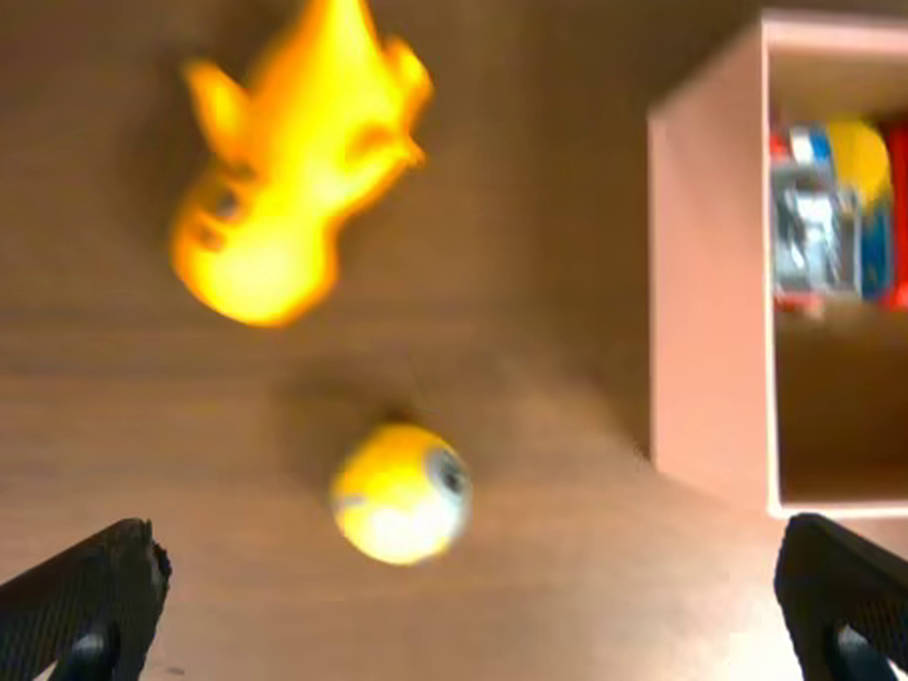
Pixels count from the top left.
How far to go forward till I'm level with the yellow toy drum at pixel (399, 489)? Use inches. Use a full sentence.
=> The along-axis distance from the fingertips to the yellow toy drum at pixel (399, 489) works out to 5.3 inches.
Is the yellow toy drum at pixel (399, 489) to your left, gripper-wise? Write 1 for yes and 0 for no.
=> 1
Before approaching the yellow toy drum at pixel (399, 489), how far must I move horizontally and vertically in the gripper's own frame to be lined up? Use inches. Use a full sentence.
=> It's 1.2 inches to the left and 4.1 inches down in the gripper's frame.
